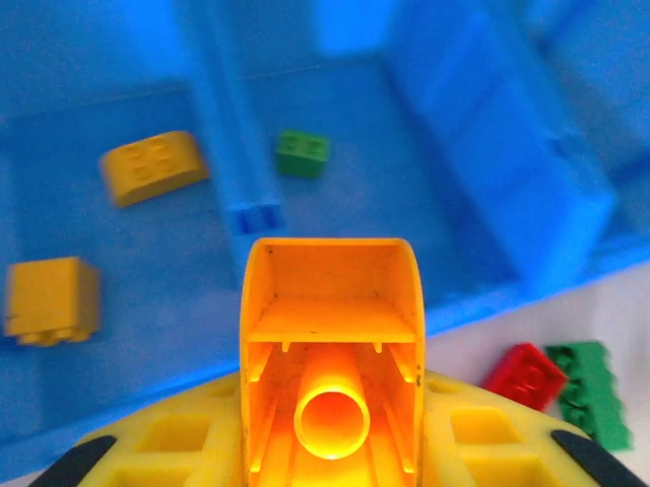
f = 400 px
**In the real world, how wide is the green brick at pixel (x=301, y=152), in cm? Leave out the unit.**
3.3

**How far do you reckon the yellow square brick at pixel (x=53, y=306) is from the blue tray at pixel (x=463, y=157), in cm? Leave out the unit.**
25.2

